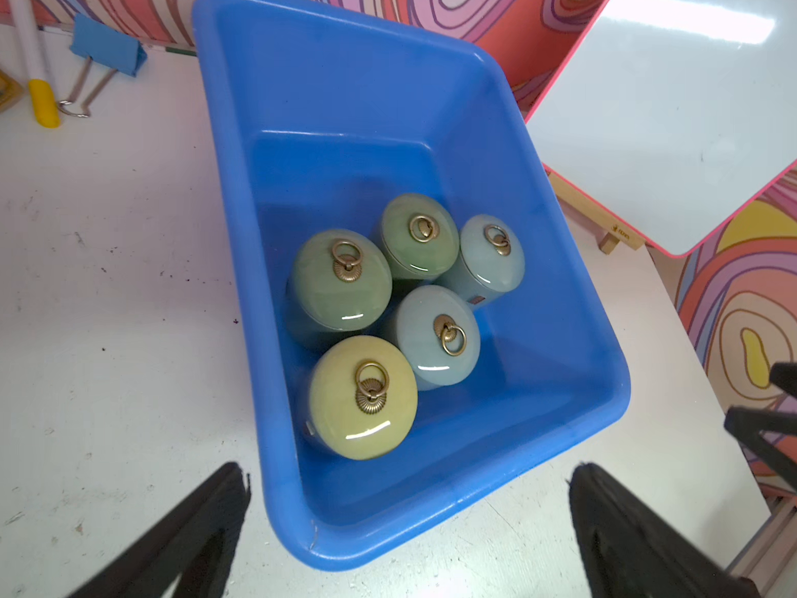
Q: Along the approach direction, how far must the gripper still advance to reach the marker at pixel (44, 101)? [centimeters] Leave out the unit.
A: 26
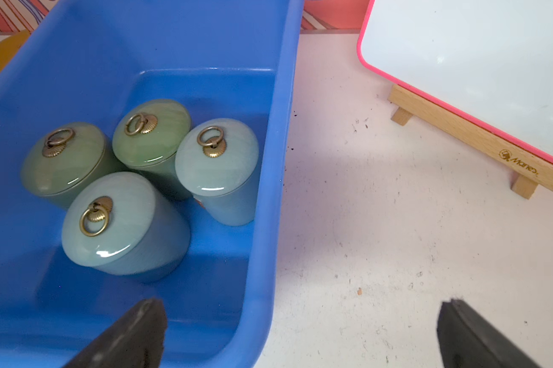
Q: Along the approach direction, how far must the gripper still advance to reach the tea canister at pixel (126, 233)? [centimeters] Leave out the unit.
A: 12
